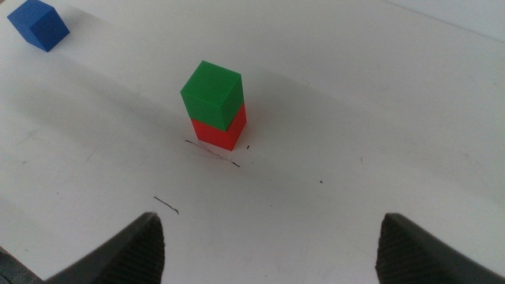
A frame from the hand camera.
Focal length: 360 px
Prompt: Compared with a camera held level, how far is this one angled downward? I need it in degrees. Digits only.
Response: 58

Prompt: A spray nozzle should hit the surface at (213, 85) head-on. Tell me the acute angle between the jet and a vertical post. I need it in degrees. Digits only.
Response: 4

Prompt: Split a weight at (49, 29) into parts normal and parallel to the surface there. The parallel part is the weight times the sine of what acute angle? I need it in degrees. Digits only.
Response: 84

